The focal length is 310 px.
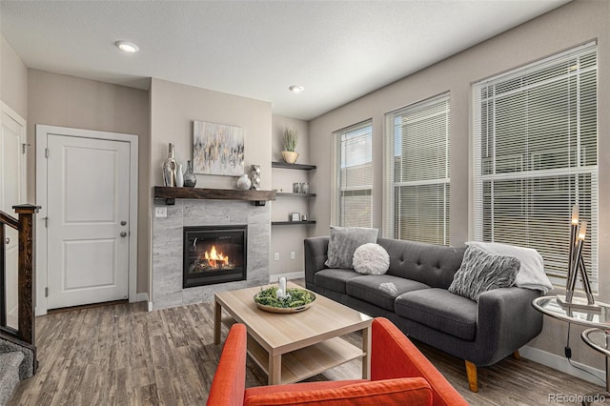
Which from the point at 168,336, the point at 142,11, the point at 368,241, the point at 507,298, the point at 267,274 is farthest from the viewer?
the point at 267,274

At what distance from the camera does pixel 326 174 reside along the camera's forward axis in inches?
198

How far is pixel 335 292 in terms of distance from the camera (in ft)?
10.7

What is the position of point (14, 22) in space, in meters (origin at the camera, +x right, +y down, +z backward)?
(-2.37, -1.48, -2.53)

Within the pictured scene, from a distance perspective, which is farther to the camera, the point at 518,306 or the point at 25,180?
the point at 25,180

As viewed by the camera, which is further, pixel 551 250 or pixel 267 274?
pixel 267 274

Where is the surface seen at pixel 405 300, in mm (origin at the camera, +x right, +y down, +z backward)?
(806, 783, -2480)

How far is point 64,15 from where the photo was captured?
2.44 meters

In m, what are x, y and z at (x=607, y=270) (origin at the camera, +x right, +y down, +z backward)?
(2.05, 0.46, -2.10)

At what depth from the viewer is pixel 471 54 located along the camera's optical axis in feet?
9.64

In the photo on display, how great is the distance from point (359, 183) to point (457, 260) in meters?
1.95

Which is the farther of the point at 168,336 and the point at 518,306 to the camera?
the point at 168,336

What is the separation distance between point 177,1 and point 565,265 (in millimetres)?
3529

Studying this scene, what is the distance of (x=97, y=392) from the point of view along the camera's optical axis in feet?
6.53

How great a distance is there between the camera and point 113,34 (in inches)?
106

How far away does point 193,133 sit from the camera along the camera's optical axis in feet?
12.6

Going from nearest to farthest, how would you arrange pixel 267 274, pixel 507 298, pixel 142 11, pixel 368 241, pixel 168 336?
1. pixel 507 298
2. pixel 142 11
3. pixel 168 336
4. pixel 368 241
5. pixel 267 274

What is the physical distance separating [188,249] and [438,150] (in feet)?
10.3

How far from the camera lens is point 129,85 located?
3822 mm

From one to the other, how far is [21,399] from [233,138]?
10.2 ft

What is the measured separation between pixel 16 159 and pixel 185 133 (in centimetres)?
161

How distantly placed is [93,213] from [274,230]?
8.01 ft

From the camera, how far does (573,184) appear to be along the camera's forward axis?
2.33 metres
